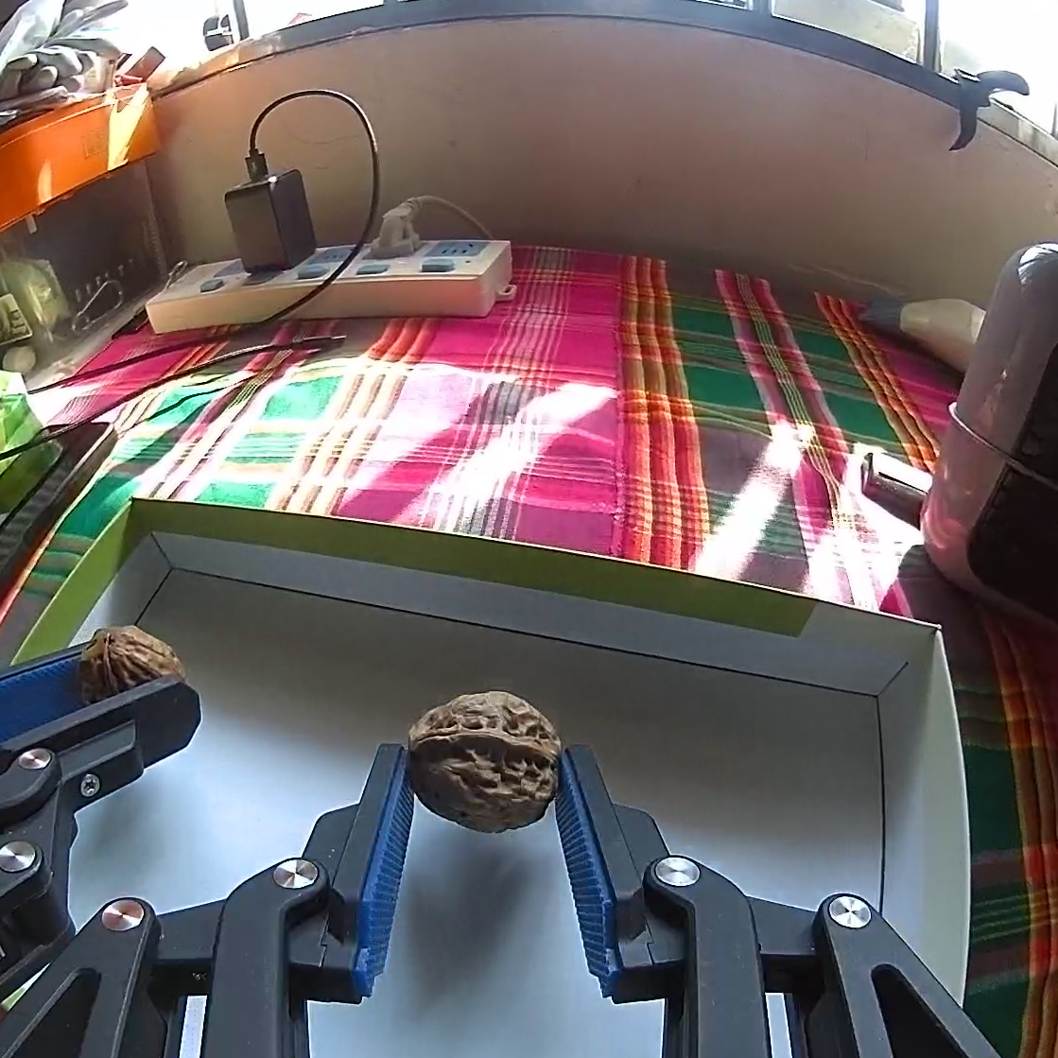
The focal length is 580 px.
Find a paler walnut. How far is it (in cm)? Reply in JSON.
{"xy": [485, 758], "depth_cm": 10.6}
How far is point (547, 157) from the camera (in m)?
0.334
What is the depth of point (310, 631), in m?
0.168
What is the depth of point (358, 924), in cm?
7.1
